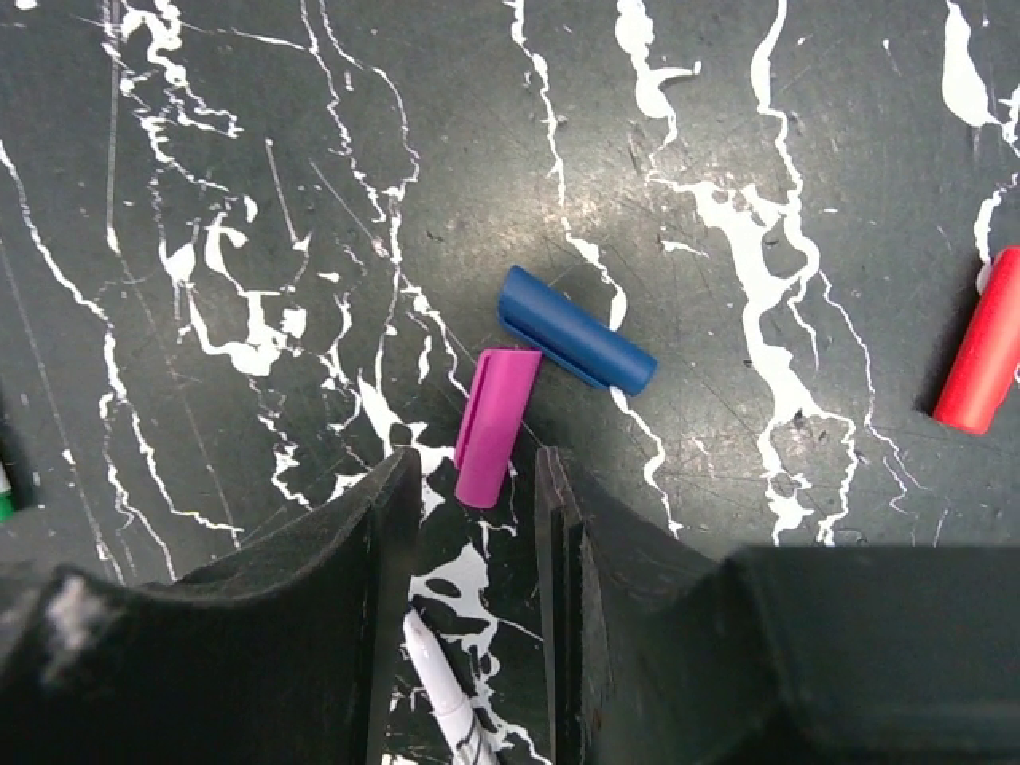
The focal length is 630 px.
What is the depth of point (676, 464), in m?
0.161
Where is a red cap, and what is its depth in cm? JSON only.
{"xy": [985, 362], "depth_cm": 14.1}
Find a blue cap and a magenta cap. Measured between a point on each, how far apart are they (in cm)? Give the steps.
Blue cap: pixel (536, 314), depth ≈ 14.7 cm
Magenta cap: pixel (504, 375), depth ≈ 15.0 cm
Difference across the image ≈ 1.6 cm
Depth difference = 15.0 − 14.7 = 0.3 cm
Straight-line distance = √(difference across the image² + depth difference²) = √(1.6² + 0.3²) = 1.6 cm
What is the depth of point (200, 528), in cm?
17.5
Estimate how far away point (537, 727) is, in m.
0.177
